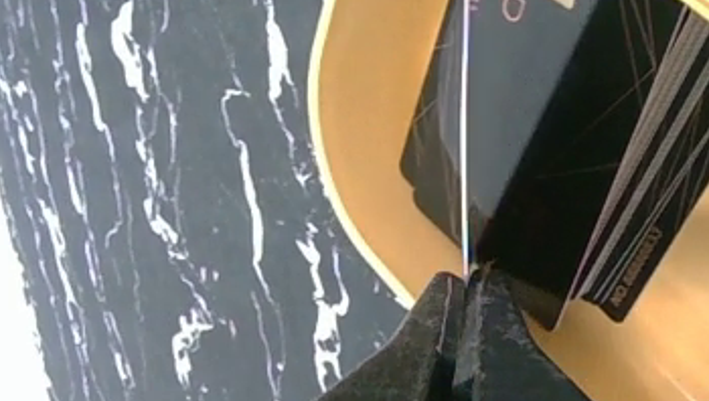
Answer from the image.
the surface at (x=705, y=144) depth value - 16.8 cm
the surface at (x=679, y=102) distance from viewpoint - 16.2 cm
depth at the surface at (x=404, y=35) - 21.0 cm
